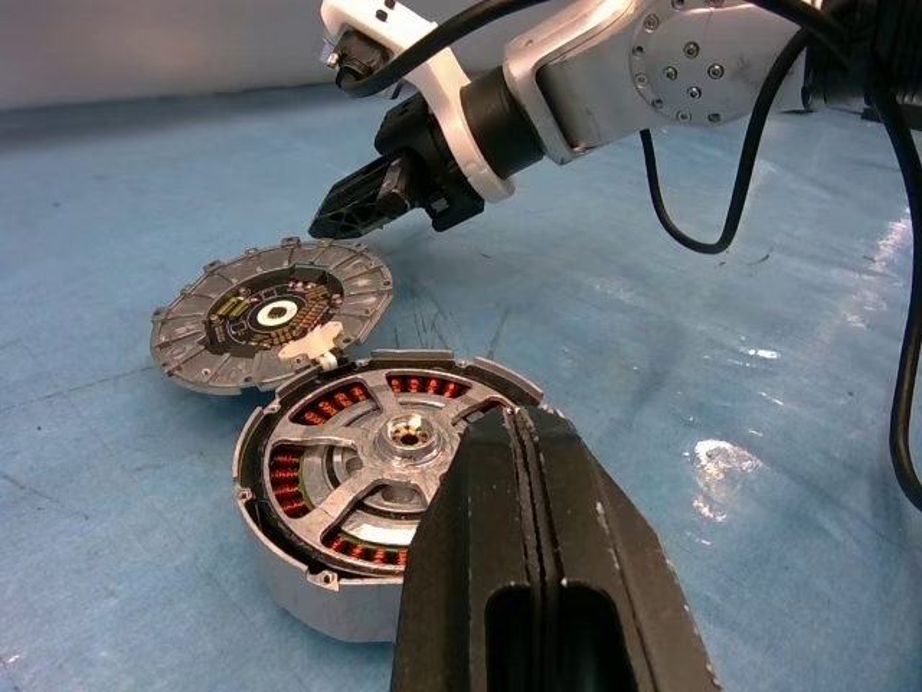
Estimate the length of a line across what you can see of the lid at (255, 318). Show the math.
Actual span ≈ 8.9 cm
Edges: (162, 368), (374, 255)
Span in pixels = √((374 − 162)² + (368 − 255)²) = 240 px
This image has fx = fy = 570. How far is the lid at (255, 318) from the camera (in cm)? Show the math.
Depth = focal length × actual span / span in pixels = 570 × 8.9 / 240 = 21.1 cm
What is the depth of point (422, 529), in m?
0.074
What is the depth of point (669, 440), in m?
0.223
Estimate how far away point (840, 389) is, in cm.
26.1
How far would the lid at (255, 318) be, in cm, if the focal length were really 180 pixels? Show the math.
Depth = focal length × actual span / span in pixels = 180 × 8.9 / 240 = 6.7 cm
